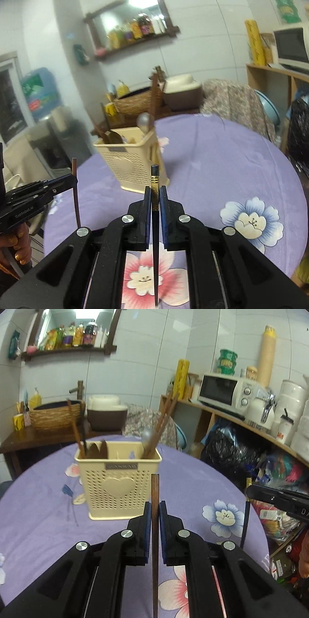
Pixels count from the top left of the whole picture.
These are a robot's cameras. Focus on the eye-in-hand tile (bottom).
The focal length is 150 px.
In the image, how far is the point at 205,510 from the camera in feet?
1.200

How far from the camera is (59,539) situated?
217 mm

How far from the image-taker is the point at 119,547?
6.6 cm

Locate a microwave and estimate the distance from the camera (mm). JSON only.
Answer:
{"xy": [226, 392], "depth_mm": 795}

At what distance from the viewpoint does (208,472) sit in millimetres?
532

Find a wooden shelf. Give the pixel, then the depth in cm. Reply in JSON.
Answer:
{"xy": [256, 431], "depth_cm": 59.3}

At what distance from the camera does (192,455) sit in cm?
119.4

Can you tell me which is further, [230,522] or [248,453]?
[248,453]

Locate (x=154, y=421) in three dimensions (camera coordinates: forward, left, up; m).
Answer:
(0.867, 0.001, 0.256)

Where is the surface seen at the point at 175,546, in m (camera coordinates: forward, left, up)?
(0.070, -0.011, -0.045)

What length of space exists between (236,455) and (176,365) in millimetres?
1048

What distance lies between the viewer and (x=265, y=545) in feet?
0.861

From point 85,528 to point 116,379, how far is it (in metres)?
1.144

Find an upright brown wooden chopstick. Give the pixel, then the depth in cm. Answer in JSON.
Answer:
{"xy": [155, 499], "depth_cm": 11.6}

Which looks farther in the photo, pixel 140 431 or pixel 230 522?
pixel 140 431

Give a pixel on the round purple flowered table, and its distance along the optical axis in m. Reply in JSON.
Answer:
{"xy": [190, 475], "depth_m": 0.495}

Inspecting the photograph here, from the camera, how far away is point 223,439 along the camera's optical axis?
29.81 inches

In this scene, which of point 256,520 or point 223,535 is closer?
point 223,535

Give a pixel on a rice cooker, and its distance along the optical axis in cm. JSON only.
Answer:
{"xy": [106, 413], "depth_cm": 68.5}

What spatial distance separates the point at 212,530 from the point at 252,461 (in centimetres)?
56.4

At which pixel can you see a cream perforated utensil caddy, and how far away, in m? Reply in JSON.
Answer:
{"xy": [118, 486], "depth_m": 0.247}

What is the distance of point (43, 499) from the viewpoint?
11.23 inches

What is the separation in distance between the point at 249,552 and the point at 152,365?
4.584 ft
